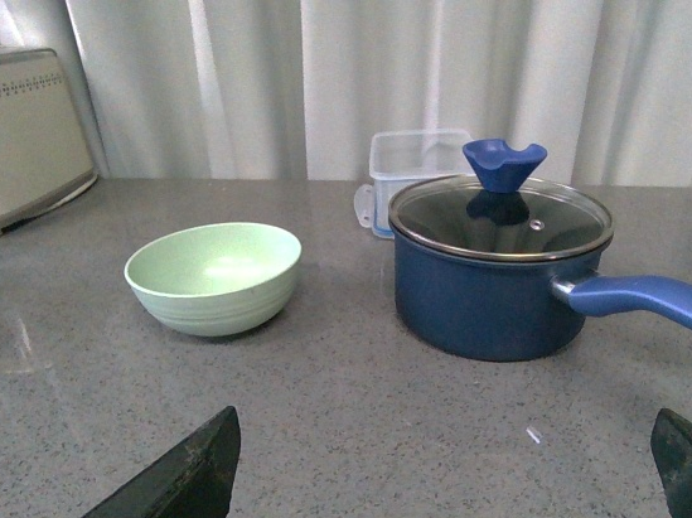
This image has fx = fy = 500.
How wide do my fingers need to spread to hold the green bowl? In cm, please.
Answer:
It's about 11.9 cm across.
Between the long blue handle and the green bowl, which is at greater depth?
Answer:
Farther: the green bowl
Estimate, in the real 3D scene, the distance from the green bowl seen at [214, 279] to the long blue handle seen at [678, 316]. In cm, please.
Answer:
About 36.3 cm, straight-line.
